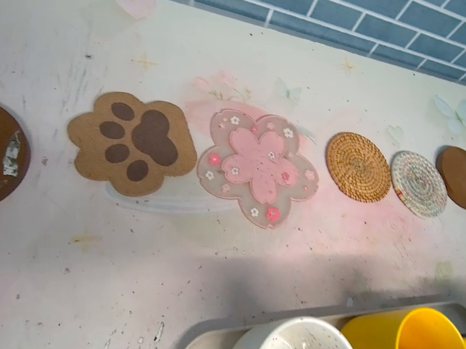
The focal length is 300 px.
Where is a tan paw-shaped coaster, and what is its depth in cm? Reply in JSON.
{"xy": [131, 137], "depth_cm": 32.0}
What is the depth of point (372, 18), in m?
0.521
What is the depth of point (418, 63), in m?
0.626
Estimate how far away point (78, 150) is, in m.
0.300
